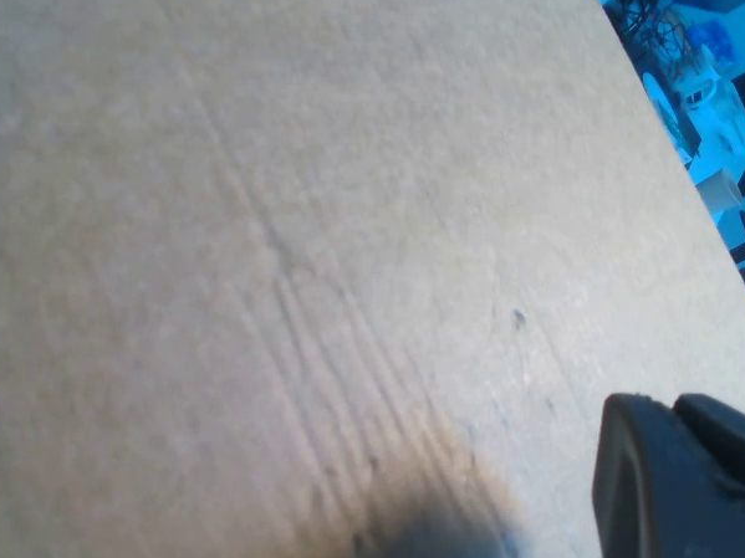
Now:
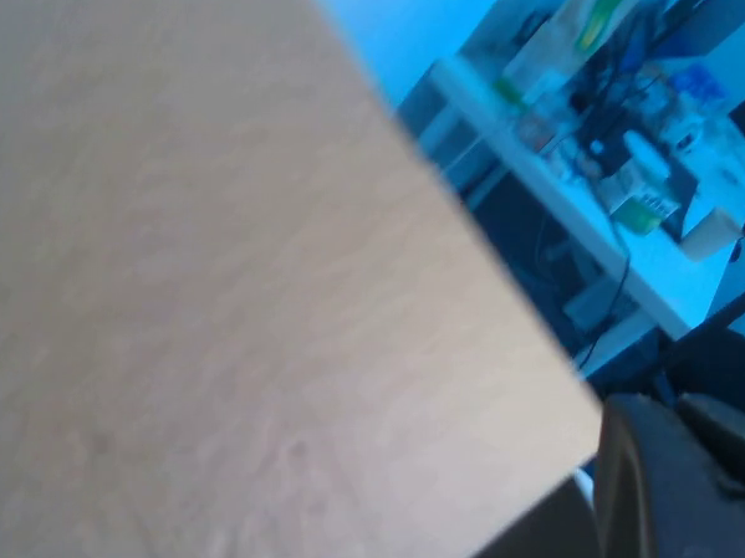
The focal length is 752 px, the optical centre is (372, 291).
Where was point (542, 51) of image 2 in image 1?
out of view
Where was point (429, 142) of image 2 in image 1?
hidden
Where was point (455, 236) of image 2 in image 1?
[636, 105]
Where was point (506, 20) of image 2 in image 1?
out of view
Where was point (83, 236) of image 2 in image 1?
out of view
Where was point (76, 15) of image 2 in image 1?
out of view
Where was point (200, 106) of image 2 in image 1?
out of view
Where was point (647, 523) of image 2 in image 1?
on the gripper
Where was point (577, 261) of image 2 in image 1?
hidden
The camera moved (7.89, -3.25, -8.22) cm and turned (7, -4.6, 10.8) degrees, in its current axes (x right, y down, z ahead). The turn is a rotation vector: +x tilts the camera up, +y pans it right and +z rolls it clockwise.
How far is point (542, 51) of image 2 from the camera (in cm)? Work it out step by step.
In image 1: out of view, so can't triangulate
Depth by eye ≈ 154.1 cm
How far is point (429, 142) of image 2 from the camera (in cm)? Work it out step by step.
In image 1: hidden, so can't triangulate
Depth by eye ≈ 147.2 cm
